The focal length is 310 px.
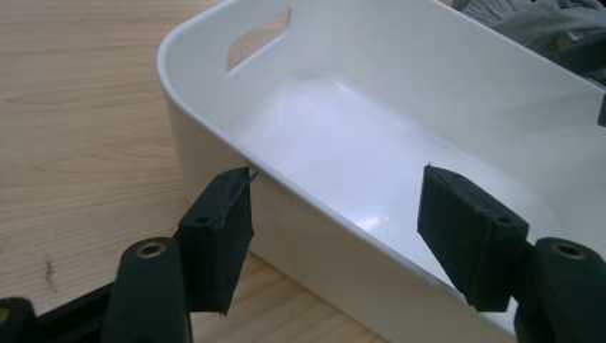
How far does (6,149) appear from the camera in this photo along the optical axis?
0.172m

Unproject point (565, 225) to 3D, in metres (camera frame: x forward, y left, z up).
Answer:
(0.235, -0.200, -0.041)

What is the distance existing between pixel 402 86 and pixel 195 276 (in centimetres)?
24.6

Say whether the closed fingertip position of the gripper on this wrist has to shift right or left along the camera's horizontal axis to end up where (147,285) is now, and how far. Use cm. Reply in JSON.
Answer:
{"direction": "left", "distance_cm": 3.9}

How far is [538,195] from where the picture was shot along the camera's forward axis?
9.93 inches

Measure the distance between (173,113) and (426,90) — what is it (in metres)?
0.220

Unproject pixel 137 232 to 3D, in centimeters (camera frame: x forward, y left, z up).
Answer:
(16.6, 8.9, -3.3)

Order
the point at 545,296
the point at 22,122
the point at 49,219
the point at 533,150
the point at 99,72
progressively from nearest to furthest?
1. the point at 545,296
2. the point at 49,219
3. the point at 22,122
4. the point at 99,72
5. the point at 533,150

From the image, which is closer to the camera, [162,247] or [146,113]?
[162,247]

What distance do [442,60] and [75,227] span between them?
0.268 meters

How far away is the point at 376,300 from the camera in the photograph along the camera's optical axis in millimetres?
115

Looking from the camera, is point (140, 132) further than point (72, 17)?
No

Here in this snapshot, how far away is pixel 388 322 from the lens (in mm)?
128

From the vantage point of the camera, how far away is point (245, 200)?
0.290ft

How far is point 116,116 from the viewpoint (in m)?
0.204

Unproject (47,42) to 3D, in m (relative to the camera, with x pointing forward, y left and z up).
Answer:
(0.224, 0.186, 0.094)

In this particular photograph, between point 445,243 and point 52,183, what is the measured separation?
195 millimetres

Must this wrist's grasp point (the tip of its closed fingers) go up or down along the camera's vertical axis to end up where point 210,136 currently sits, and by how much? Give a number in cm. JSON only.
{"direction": "up", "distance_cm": 1.8}

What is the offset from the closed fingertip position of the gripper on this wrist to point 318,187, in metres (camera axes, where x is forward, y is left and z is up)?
(0.101, 0.000, -0.004)

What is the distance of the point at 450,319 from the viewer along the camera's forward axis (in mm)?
90

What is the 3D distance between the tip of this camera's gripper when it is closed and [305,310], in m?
0.087

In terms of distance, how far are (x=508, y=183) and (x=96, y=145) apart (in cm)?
31.0

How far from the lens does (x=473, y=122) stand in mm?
258

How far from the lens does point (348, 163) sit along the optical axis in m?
0.235

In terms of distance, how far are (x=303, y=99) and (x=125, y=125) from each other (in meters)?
0.135

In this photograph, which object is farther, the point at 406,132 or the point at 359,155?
the point at 406,132

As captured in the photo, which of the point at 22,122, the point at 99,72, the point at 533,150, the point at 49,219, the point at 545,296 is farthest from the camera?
the point at 533,150
